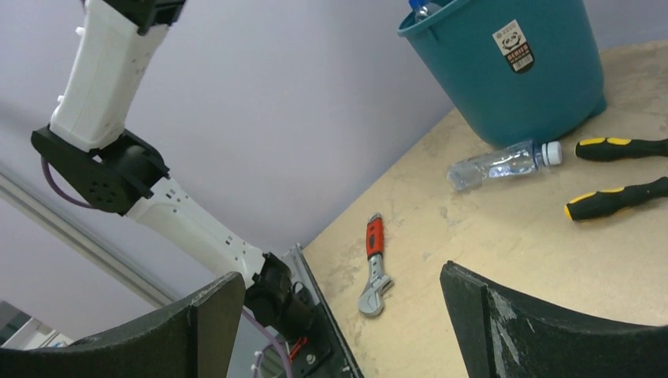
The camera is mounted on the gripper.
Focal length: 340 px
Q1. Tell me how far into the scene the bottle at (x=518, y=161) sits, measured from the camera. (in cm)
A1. about 45.2 centimetres

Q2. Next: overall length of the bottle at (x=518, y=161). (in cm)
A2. about 15.9 centimetres

